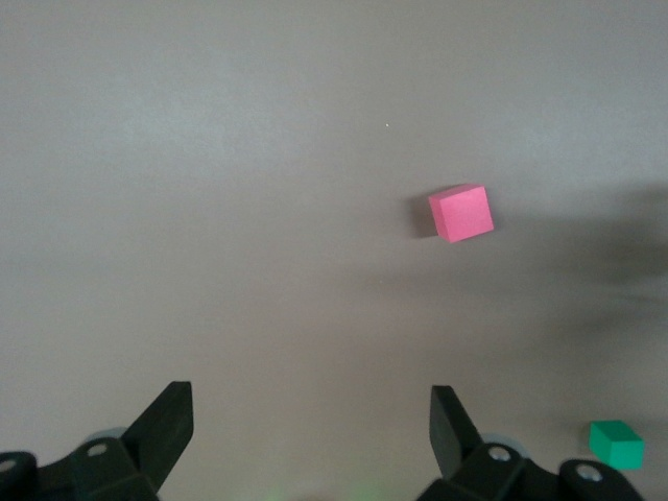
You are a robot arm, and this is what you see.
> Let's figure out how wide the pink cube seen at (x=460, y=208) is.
0.070 m
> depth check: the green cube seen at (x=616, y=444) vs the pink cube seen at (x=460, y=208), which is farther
the green cube
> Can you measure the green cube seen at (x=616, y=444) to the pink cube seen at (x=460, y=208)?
0.442 m
